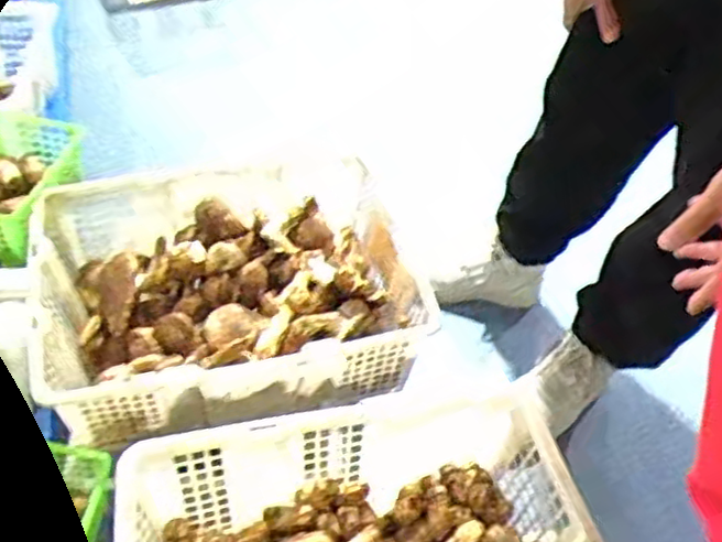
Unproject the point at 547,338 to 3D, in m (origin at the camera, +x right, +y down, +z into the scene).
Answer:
(0.313, 0.113, 1.247)

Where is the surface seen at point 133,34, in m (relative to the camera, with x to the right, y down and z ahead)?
(-0.597, -0.620, 1.954)

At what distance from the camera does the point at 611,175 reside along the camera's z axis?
3.268 ft

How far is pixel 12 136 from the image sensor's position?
1118 mm

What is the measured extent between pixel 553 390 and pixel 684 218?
56.4cm

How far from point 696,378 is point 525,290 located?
0.299 metres

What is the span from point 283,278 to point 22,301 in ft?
1.101

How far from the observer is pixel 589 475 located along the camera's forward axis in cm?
112.7

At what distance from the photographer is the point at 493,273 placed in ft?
4.020

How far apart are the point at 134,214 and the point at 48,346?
0.263 m

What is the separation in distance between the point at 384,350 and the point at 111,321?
14.21 inches

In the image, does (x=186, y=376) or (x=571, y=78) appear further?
(x=571, y=78)

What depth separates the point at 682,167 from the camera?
0.985m

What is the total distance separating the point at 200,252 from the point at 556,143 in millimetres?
485

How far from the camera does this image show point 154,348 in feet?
3.178

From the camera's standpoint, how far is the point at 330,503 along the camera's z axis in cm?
65.5

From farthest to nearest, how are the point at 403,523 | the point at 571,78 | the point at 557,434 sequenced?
1. the point at 557,434
2. the point at 571,78
3. the point at 403,523

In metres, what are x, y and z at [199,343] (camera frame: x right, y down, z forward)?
(-0.203, 0.091, 0.936)

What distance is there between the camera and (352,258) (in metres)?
1.000

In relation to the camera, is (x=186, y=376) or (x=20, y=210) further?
(x=20, y=210)

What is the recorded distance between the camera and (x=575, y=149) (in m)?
0.958

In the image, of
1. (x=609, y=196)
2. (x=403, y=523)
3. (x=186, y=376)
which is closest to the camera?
(x=403, y=523)
